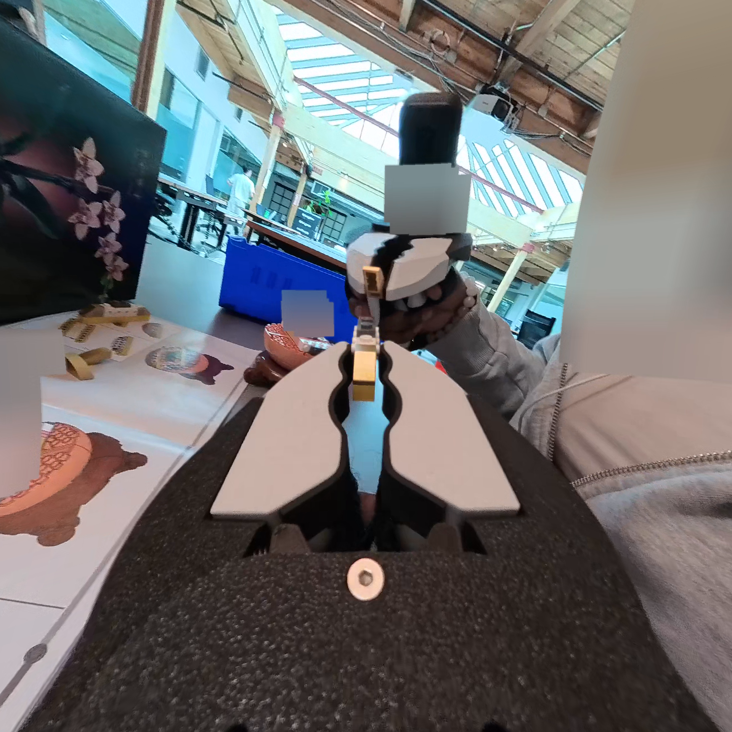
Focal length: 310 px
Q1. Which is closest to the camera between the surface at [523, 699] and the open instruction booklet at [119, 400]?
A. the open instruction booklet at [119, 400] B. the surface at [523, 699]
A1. B

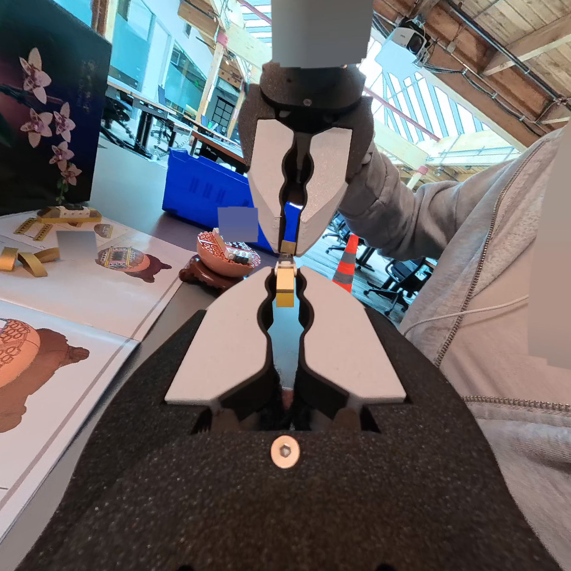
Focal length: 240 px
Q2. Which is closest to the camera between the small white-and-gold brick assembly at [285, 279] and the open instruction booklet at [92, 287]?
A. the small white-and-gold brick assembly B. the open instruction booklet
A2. A

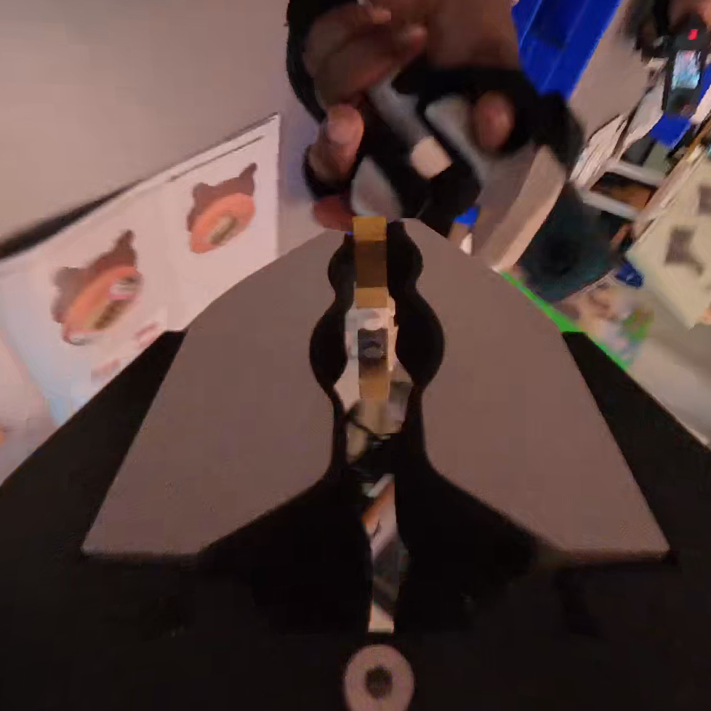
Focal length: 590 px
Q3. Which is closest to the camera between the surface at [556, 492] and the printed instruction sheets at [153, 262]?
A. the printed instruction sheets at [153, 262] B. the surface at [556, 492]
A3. B

